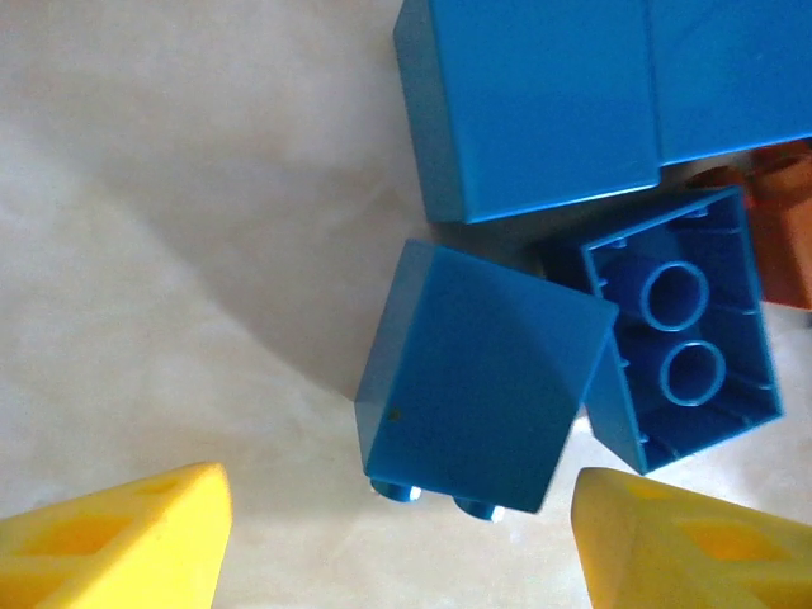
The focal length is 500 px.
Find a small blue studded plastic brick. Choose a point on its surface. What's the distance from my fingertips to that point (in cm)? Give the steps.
Where the fingertips would meet: at (401, 490), depth ~ 9.4 cm
Small blue studded plastic brick: at (486, 352), depth ~ 8.2 cm
Forward = object depth - fingertip depth = 8.2 - 9.4 = -1.2 cm
Right of the fingertips ~ 1.4 cm
Down from the fingertips ~ -2.7 cm
Straight-line distance = sqrt(forward**2 + right**2 + down**2) = sqrt((-1.2)**2 + 1.4**2 + (-2.7)**2) = 3.3 cm
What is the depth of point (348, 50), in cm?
9.7
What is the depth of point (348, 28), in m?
0.096
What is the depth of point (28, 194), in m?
0.093
